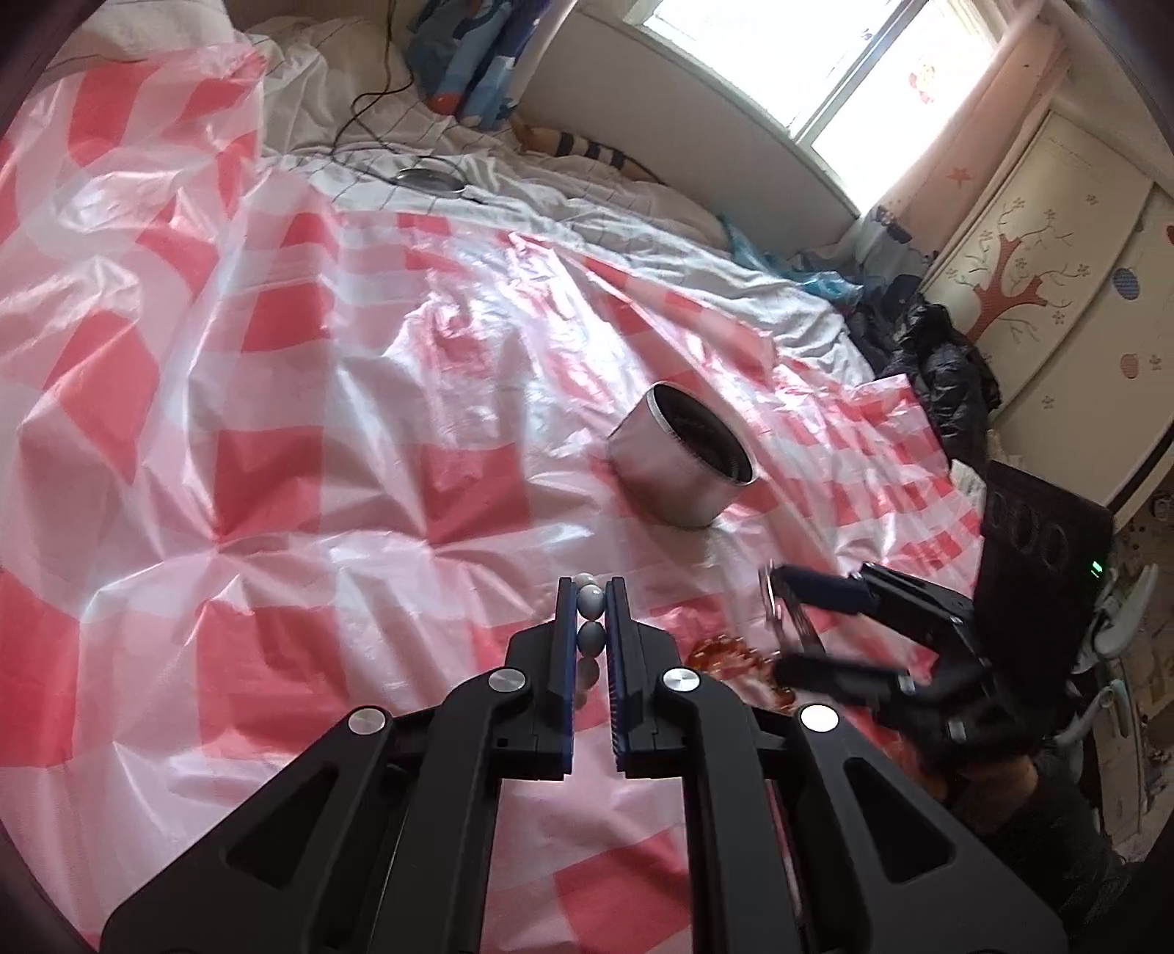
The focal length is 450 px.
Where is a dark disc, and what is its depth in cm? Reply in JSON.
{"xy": [430, 178], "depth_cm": 49.7}
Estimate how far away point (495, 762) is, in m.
0.066
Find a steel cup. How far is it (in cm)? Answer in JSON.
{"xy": [683, 463], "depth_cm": 27.0}
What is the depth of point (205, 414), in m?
0.161
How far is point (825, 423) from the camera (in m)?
0.567
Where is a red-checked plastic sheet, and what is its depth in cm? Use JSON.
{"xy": [294, 478], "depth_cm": 17.7}
